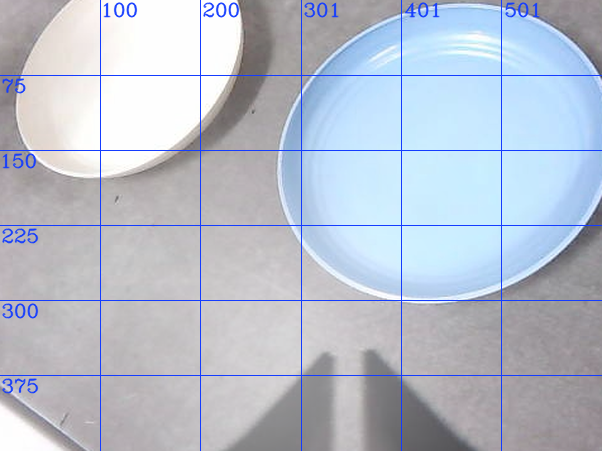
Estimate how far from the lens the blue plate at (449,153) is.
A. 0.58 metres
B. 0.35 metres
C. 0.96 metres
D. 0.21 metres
B. 0.35 metres
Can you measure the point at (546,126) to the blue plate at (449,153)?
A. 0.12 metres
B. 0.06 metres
B. 0.06 metres
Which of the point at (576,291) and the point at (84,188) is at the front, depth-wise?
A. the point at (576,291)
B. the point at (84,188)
A. the point at (576,291)
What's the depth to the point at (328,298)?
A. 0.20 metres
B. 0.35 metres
B. 0.35 metres
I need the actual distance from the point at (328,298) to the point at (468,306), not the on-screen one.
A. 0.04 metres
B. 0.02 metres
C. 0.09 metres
C. 0.09 metres
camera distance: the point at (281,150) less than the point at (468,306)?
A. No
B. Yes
A. No
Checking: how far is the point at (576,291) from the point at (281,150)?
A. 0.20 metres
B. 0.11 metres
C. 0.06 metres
A. 0.20 metres
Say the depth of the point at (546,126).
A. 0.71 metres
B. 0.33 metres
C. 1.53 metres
B. 0.33 metres
